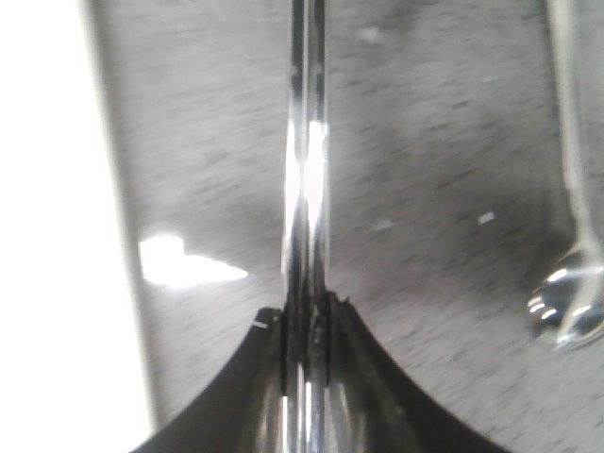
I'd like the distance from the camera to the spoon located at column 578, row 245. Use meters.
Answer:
0.179
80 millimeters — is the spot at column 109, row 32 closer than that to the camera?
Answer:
No.
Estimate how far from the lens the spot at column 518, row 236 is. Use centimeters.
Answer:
17.8
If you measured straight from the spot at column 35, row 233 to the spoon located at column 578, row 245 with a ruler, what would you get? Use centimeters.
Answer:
20.5
